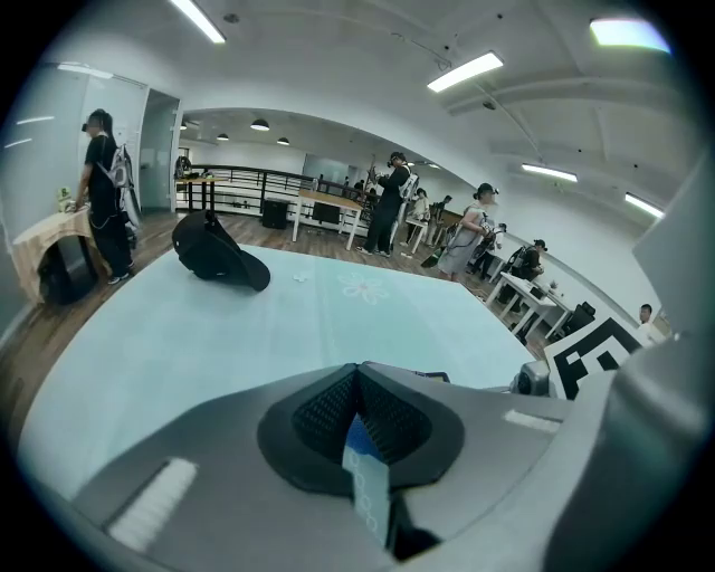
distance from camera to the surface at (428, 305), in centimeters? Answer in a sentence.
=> From where the picture was taken, the surface at (428, 305) is about 49.0 cm away.
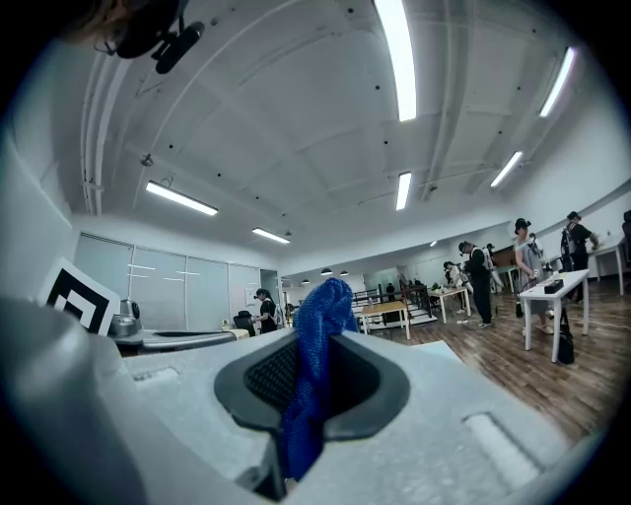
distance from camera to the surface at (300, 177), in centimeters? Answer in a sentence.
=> From where the picture was taken, the surface at (300, 177) is about 288.0 cm away.
